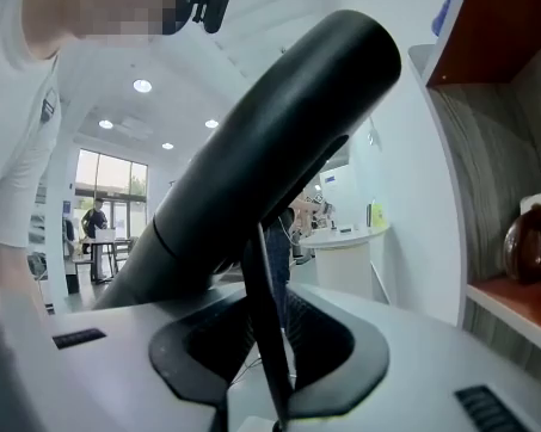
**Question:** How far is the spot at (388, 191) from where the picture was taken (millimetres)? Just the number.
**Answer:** 1007

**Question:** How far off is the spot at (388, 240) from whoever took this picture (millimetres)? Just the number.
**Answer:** 1154

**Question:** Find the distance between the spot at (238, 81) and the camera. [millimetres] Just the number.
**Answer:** 1899

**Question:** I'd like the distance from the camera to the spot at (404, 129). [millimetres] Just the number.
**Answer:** 571

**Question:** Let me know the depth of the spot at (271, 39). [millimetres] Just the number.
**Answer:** 1307

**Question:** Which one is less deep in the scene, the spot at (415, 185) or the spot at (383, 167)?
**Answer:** spot at (415, 185)

